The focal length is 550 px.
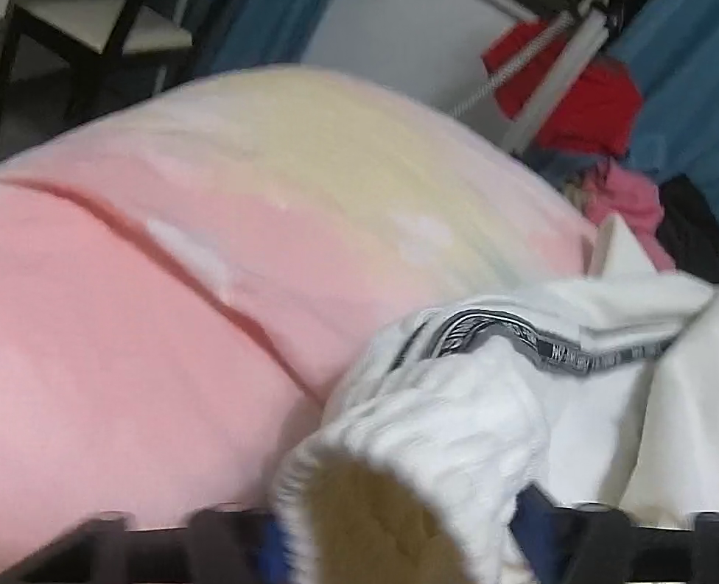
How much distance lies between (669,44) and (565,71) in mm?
633

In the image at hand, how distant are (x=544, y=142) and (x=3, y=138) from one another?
1.48 meters

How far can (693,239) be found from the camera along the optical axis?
134.7 cm

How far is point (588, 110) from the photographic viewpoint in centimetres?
124.9

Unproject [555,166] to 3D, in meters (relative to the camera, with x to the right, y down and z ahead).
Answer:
(0.529, -0.358, 1.430)

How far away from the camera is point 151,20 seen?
4.164 ft

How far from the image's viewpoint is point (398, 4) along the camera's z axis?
1614 mm

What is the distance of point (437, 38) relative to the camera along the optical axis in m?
1.63

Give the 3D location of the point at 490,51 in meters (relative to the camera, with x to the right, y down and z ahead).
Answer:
(0.333, -0.650, 1.348)

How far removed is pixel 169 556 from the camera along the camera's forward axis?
0.276 feet

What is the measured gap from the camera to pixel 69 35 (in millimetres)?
1025

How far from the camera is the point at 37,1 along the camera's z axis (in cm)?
107.6

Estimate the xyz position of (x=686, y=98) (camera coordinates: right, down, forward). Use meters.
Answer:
(0.990, -0.636, 1.422)

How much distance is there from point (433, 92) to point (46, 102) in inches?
49.78

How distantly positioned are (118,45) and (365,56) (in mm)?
895

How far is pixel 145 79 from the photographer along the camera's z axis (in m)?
1.70
